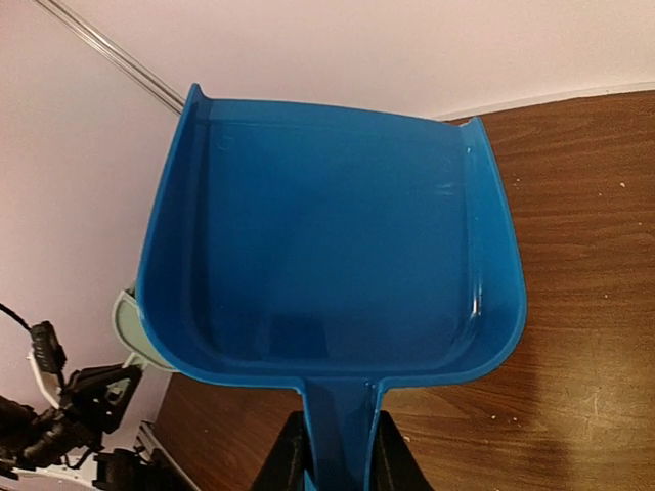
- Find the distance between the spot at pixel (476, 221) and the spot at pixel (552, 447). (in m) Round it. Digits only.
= 0.27
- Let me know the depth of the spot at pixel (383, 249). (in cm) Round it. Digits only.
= 12
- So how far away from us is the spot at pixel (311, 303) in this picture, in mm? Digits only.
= 114
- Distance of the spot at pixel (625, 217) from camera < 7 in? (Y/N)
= N
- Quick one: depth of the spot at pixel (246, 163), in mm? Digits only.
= 125
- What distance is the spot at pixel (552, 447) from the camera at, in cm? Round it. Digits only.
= 23
